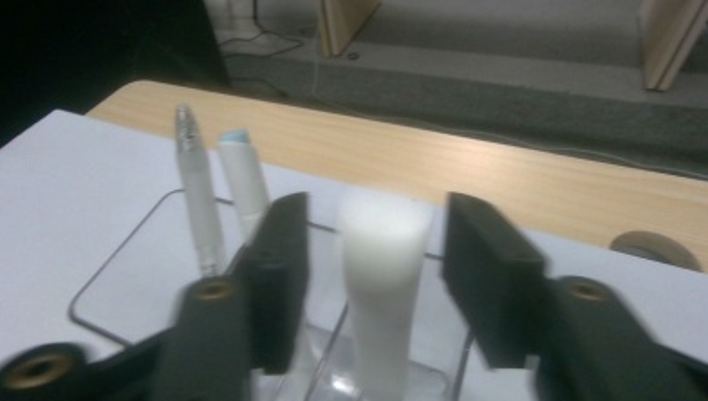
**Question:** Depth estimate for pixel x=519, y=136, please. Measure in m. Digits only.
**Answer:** 1.282

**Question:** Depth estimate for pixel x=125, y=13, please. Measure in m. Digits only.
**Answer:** 1.066

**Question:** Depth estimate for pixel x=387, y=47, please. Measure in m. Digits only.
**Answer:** 1.705

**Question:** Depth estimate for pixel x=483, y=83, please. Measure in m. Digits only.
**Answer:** 1.476

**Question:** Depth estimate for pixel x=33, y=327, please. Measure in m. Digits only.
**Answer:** 0.241

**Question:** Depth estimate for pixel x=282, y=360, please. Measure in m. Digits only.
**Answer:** 0.074

